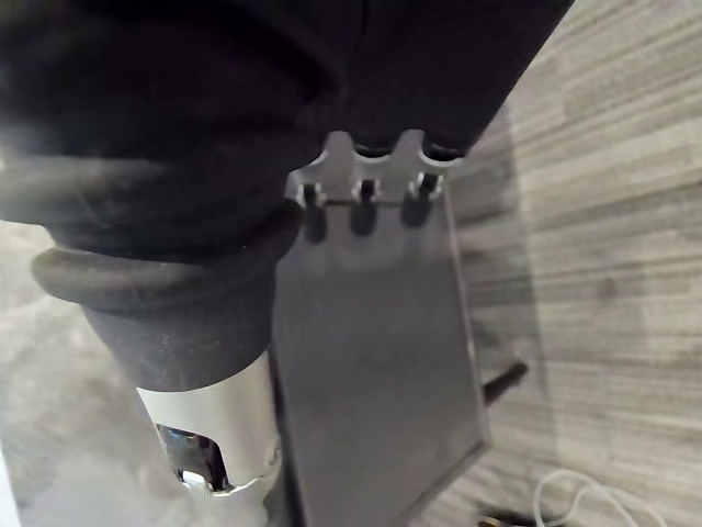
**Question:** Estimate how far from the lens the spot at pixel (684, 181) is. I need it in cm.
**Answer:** Approximately 44.0 centimeters.

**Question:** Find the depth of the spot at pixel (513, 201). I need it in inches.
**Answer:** Looks like 24.3 inches.

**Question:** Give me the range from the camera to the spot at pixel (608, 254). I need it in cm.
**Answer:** 52.1 centimeters, roughly.

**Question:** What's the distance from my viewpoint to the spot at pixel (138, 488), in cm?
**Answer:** Maybe 21.3 centimeters.

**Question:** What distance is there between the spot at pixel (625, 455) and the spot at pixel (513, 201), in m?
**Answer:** My estimate is 0.475 meters.

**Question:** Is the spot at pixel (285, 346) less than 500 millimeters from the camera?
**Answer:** yes

